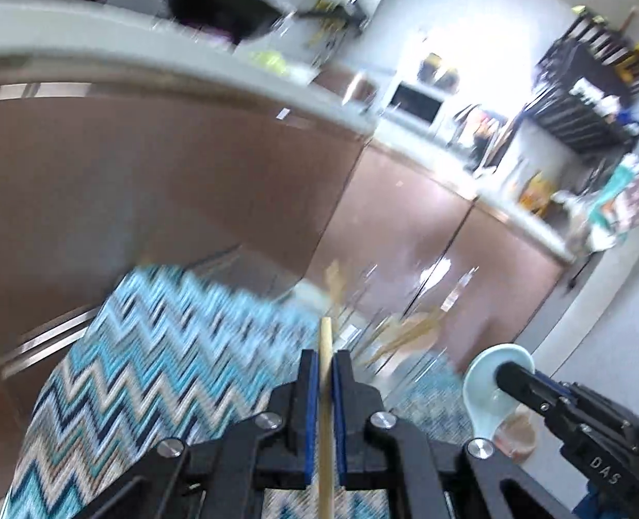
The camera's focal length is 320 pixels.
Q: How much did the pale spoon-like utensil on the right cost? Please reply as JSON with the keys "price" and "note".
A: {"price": null, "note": "The photo can't show what the utensil cost."}
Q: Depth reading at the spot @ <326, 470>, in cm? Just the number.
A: 10
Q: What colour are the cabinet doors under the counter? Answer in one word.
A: Brown
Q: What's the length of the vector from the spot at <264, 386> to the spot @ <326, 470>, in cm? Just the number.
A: 28
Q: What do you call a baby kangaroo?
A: A joey
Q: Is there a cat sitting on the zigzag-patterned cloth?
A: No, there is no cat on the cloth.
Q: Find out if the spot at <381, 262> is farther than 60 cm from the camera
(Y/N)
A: Y
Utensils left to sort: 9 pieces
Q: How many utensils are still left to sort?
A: There are 9 pieces left to sort.
